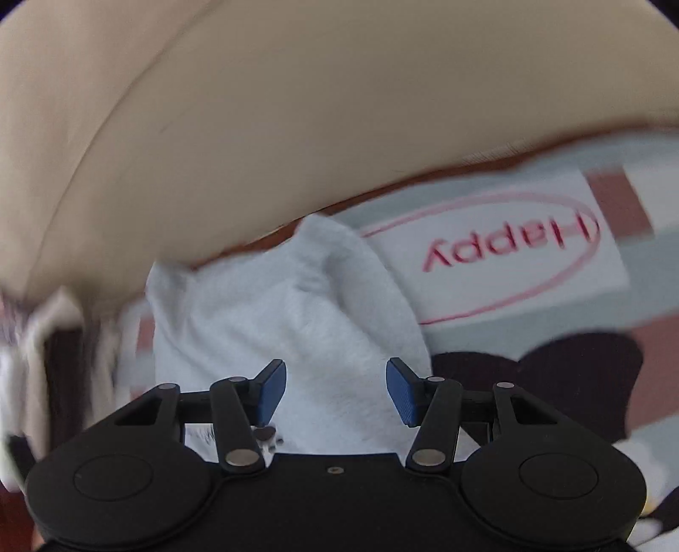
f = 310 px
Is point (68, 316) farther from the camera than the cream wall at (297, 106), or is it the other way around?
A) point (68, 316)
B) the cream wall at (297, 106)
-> A
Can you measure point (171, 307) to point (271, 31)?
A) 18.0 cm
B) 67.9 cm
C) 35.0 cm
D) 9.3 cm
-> C
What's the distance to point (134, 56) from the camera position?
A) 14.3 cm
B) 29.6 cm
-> A
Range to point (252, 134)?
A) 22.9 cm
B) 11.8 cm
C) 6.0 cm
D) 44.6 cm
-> A
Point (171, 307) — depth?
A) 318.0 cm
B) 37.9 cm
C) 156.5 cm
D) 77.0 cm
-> B
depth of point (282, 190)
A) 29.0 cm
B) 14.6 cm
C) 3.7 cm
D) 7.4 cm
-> A
